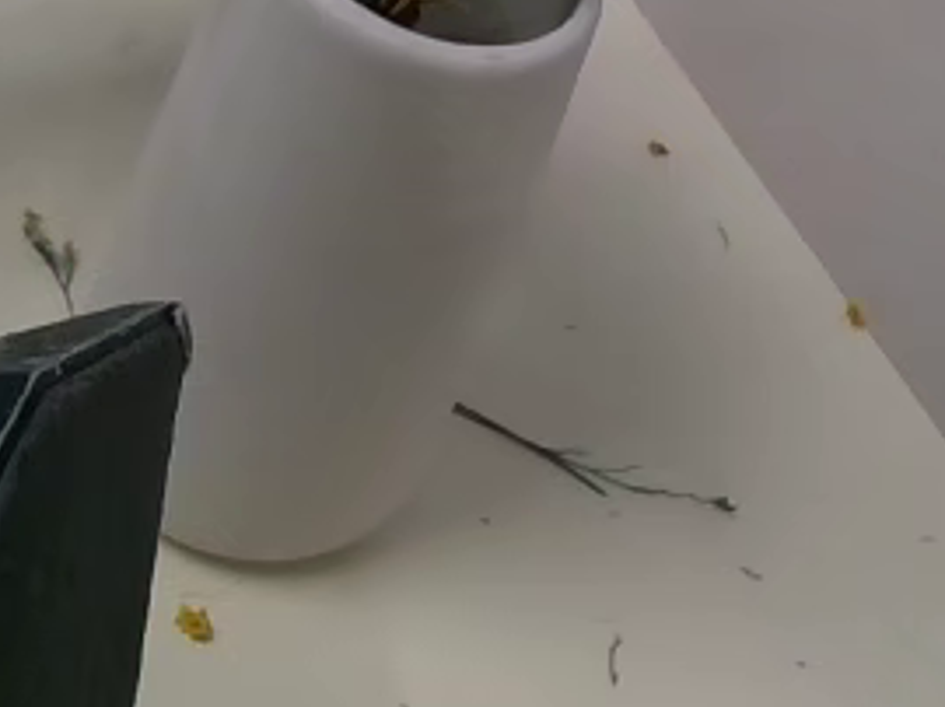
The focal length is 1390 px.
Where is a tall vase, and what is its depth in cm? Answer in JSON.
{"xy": [337, 176], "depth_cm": 21.8}
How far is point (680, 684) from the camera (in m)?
0.320
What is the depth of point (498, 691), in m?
0.301
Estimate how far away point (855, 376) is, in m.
0.406
